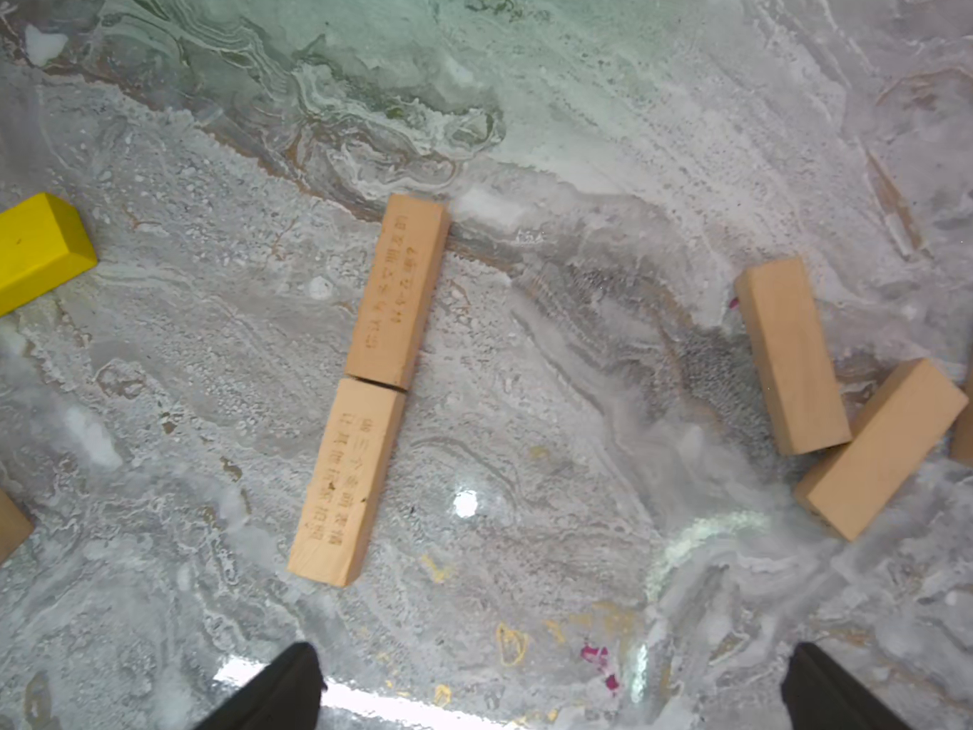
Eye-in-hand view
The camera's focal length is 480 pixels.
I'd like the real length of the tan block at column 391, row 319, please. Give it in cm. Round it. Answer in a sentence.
The actual length of the tan block at column 391, row 319 is close to 7 cm.
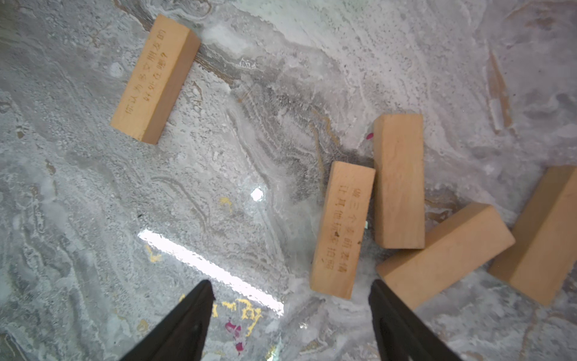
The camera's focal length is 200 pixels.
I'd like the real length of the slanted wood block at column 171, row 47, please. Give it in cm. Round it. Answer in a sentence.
The actual length of the slanted wood block at column 171, row 47 is close to 7 cm.
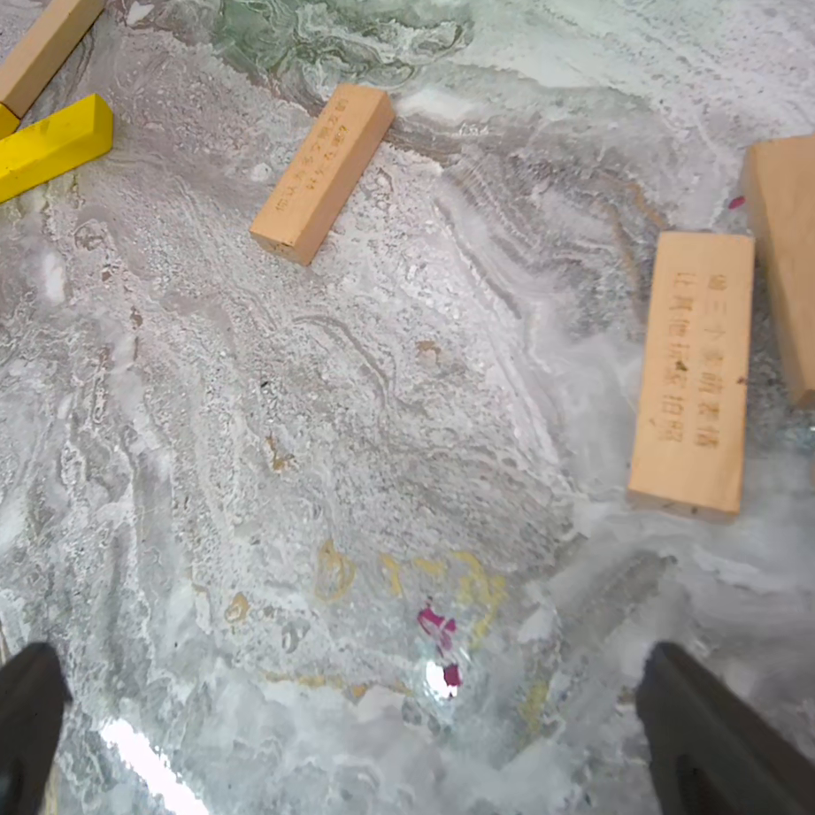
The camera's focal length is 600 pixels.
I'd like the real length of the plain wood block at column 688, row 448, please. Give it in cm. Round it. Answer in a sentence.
The actual length of the plain wood block at column 688, row 448 is close to 8 cm.
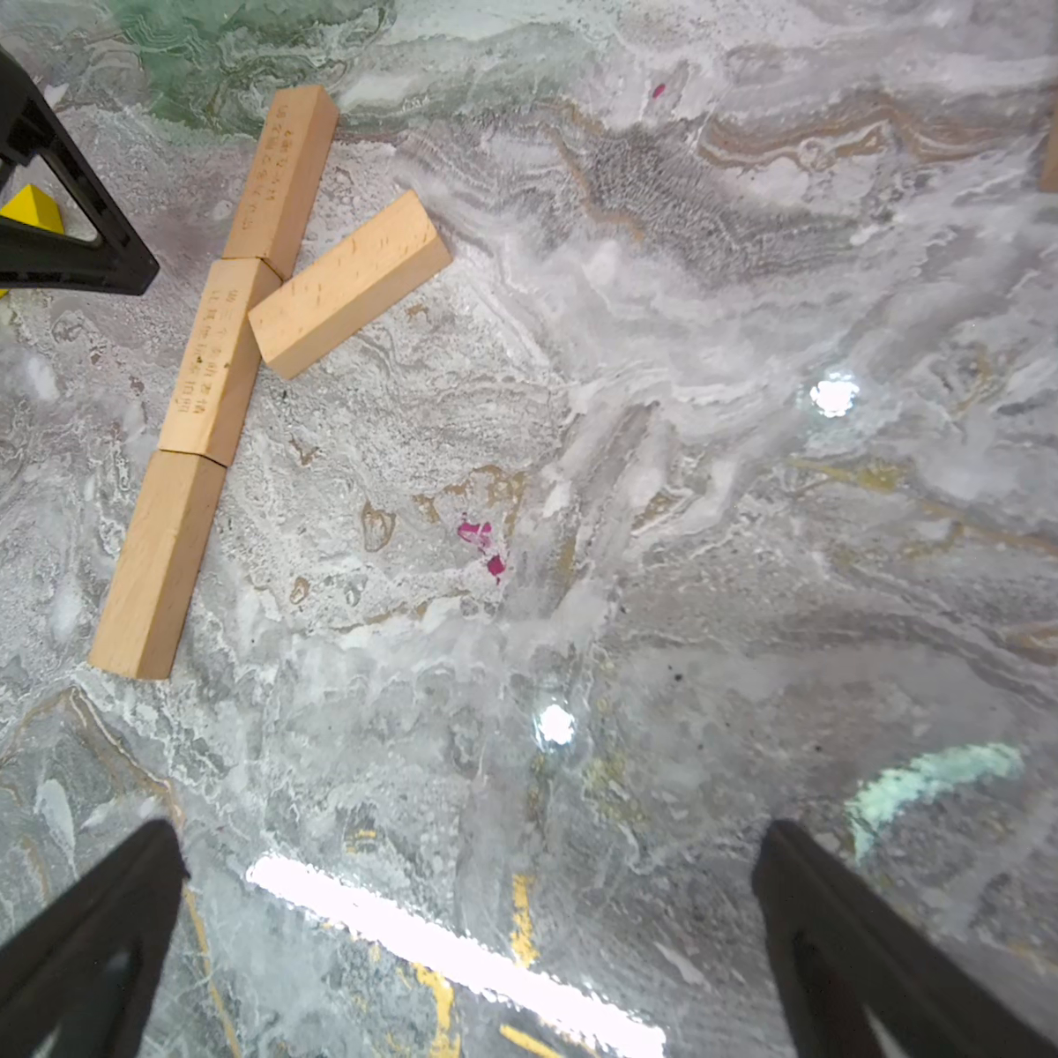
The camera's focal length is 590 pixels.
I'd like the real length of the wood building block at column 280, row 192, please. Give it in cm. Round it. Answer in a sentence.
The actual length of the wood building block at column 280, row 192 is close to 7 cm.
